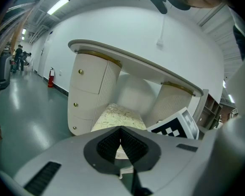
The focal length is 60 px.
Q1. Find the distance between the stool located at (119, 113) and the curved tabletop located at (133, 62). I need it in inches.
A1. 11.6 in

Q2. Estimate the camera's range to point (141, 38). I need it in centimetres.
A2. 67.0 cm

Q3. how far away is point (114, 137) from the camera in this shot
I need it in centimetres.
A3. 8.4 cm

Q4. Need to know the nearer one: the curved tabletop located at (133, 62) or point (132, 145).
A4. Point (132, 145)

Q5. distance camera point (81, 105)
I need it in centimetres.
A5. 39.0 cm

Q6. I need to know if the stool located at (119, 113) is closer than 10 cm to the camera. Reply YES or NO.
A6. NO

